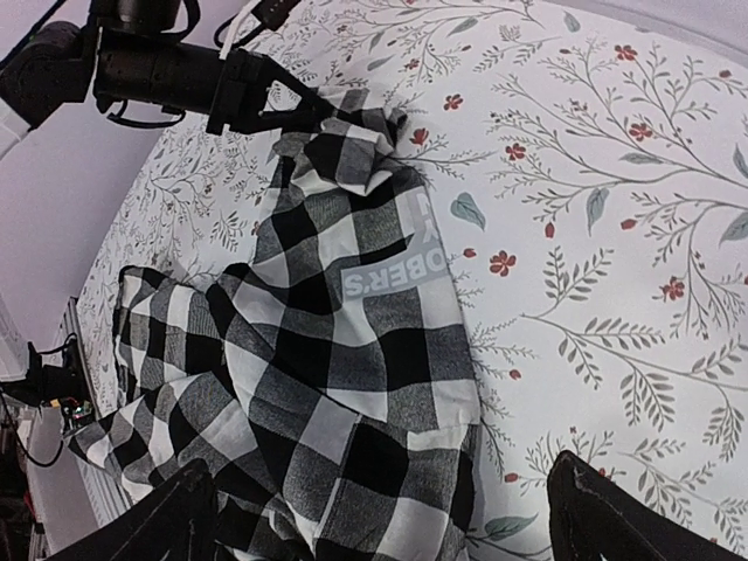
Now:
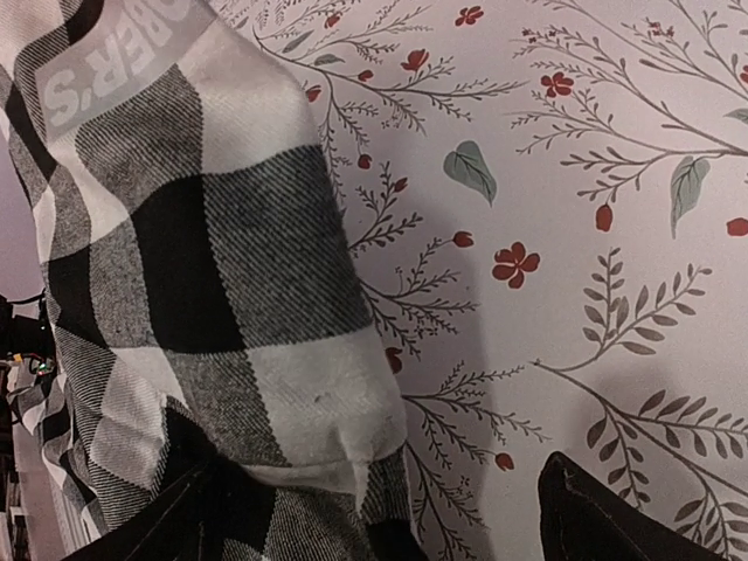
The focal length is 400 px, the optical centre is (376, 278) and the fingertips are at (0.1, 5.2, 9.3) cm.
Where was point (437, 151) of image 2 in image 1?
[445, 200]
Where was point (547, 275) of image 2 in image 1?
[521, 266]
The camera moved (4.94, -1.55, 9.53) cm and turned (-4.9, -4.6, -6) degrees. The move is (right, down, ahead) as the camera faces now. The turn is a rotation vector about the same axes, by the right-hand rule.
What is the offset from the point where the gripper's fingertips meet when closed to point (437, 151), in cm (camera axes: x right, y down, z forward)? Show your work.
Same point in image 1: (445, 200)
Lens distortion: small
Without the rotation = (445, 200) rotated by (4.9, 4.6, 6) degrees = (490, 172)
Parallax in x = 490 - 437 = 53 px
Pixels from centre = 490 - 376 = 114 px
Depth = (focal length * move right - pixels from centre * move ahead) / parallax = (400 * 4.94 - 114 * 9.53) / 53 = (1976 - 1086.42) / 53 = 889.58 / 53 = 16.8 cm
Right of the camera: about 2.7 cm
Down from the camera: about -5.6 cm
From the fingertips = (right, down, depth) - fingertips = (2.7, -5.6, 16.8) - (0.1, 5.2, 9.3) = (2.6, -10.8, 7.5) cm
Would the fingertips close on that exact spot? no
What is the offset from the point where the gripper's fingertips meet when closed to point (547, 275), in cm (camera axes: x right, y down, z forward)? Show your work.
Same point in image 1: (521, 266)
Lens distortion: small
Without the rotation = (521, 266) rotated by (4.9, 4.6, 6) degrees = (562, 248)
Parallax in y = 248 - 275 = -27 px
Pixels from centre = 248 - 278 = -30 px
Depth = (focal length * move down - pixels from centre * move ahead) / parallax = (400 * (-1.55) - (-30) * 9.53) / (-27) = (-620 - (-285.9)) / (-27) = -334.1 / (-27) = 12.4 cm
Right of the camera: about 5.7 cm
Down from the camera: about -0.1 cm
From the fingertips = (right, down, depth) - fingertips = (5.7, -0.1, 12.4) - (0.1, 5.2, 9.3) = (5.6, -5.3, 3.1) cm
Would the fingertips close on that exact spot? no
